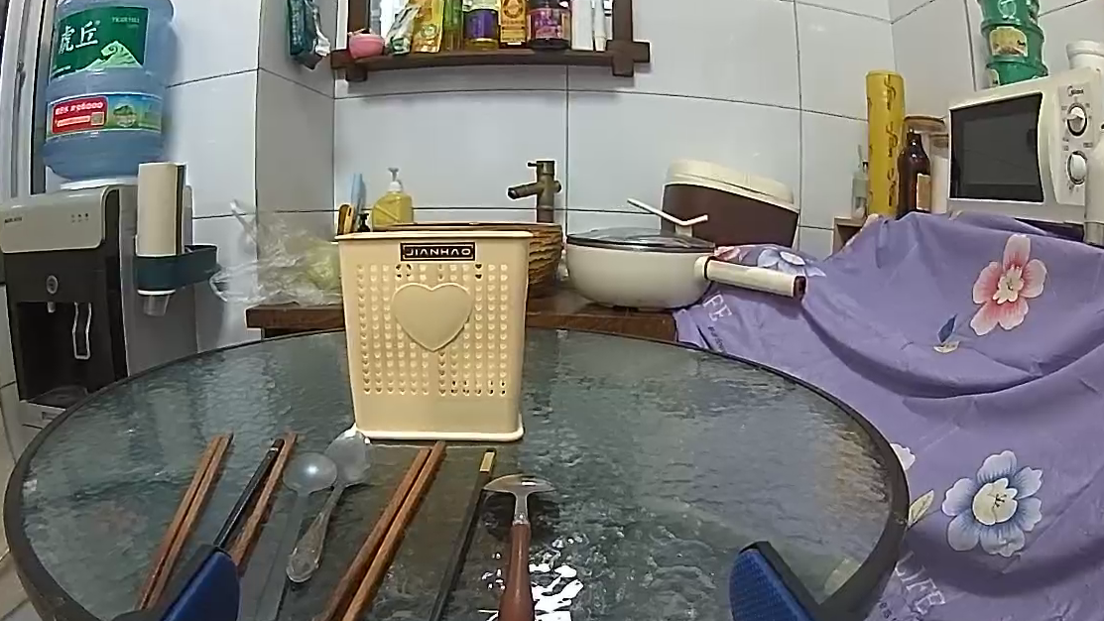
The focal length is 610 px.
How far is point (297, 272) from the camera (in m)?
1.15
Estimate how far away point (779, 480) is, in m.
0.39
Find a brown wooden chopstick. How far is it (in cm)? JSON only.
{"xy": [351, 577], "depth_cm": 27.8}
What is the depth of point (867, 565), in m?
0.27
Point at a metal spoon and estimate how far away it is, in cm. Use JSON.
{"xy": [351, 451], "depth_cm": 39.4}
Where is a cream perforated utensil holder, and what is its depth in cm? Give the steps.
Location: (433, 305)
Opposite edges: (347, 331), (523, 334)
Size in the image = √((523 − 347)² + (334 − 331)²) = 176 px
Real size ≈ 13.0 cm
Distance from the camera = focal length × real size / size in the image = 610 × 13.0 / 176 = 45.1 cm
